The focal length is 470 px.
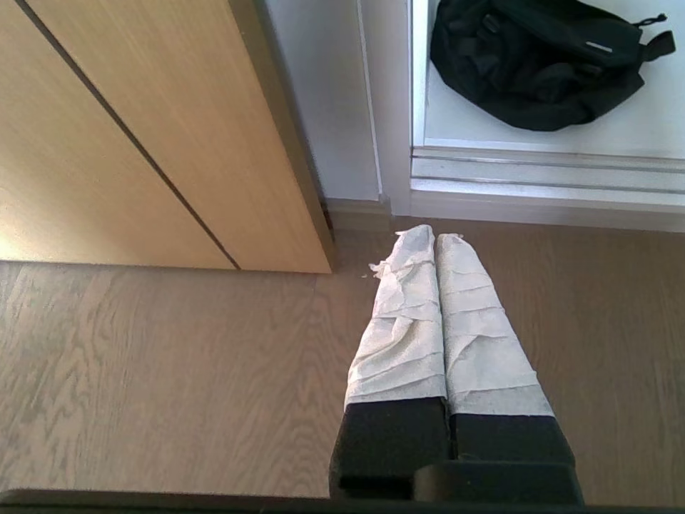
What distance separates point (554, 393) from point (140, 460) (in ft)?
2.026

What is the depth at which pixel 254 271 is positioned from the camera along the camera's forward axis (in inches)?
31.59

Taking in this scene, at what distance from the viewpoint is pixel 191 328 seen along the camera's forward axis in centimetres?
77.4

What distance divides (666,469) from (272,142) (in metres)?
0.673

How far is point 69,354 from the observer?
30.98 inches

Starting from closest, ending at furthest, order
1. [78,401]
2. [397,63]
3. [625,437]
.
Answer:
[397,63]
[625,437]
[78,401]

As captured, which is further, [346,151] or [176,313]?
[176,313]

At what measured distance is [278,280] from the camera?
0.793m

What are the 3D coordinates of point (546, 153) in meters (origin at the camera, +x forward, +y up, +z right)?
(0.764, 0.177, 0.348)

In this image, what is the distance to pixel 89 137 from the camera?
0.493m

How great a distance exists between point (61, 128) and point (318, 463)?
1.698 feet

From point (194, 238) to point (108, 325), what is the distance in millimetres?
245

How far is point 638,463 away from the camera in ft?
1.984

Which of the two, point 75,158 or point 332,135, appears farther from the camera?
point 332,135

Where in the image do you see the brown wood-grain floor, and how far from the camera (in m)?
[143, 386], 0.745 m

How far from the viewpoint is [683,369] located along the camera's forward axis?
651 millimetres

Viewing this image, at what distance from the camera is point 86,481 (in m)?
0.701

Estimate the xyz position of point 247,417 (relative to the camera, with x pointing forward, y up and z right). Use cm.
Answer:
(70.3, -23.9, -13.9)
